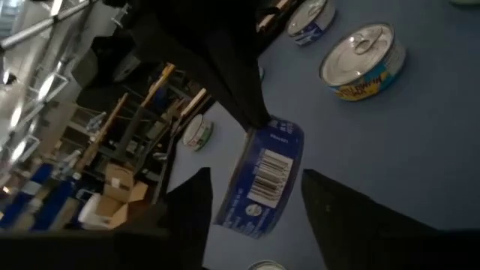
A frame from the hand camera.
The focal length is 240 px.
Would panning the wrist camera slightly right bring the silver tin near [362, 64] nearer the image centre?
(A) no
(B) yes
(B)
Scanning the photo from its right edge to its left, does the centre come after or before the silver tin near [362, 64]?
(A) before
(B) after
(B)
